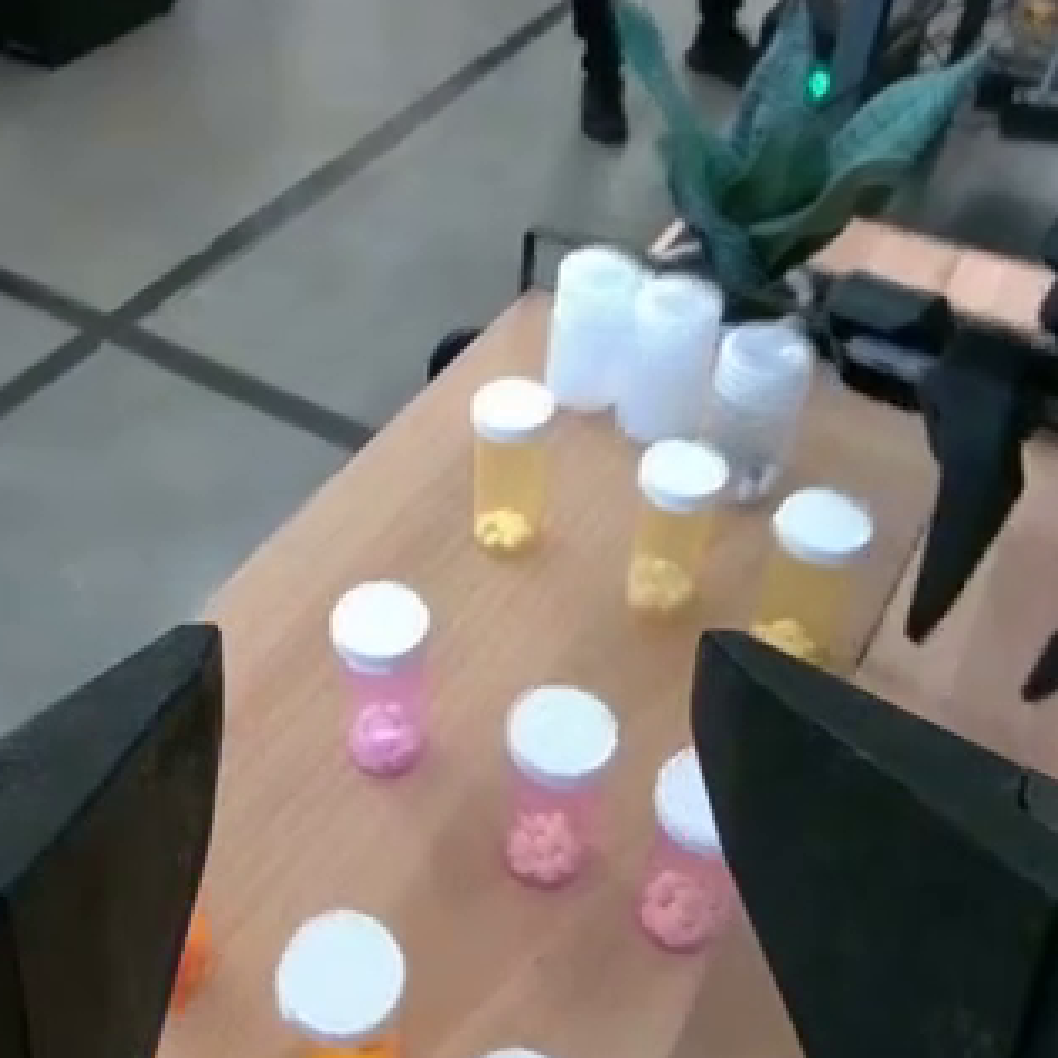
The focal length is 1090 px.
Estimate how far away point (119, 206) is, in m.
2.64
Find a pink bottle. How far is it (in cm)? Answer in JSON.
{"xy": [377, 619], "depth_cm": 29.4}
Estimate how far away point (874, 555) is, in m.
0.39
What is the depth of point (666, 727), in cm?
33.5
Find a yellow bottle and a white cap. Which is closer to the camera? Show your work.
Yellow bottle: at (683, 478), depth ≈ 34.1 cm
White cap: at (340, 968), depth ≈ 22.7 cm
Comparison: 22.7 < 34.1
Answer: white cap
